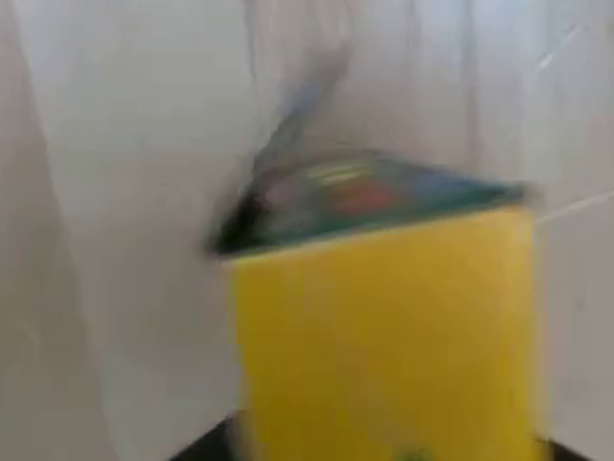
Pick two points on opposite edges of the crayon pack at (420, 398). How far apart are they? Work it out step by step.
Actual span ≈ 3.1 cm
Endpoints: (241, 413), (537, 389)
Span in the image = sqrt((537 - 241)^2 + (413 - 389)^2) = 297 px
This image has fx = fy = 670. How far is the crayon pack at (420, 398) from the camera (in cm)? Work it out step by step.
Depth = focal length * actual span / span in the image = 670 * 3.1 / 297 = 7.0 cm
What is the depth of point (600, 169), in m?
0.128
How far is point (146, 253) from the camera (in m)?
0.127
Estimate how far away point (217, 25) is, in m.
0.117
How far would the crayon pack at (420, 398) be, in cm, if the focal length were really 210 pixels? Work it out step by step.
Depth = focal length * actual span / span in the image = 210 * 3.1 / 297 = 2.2 cm
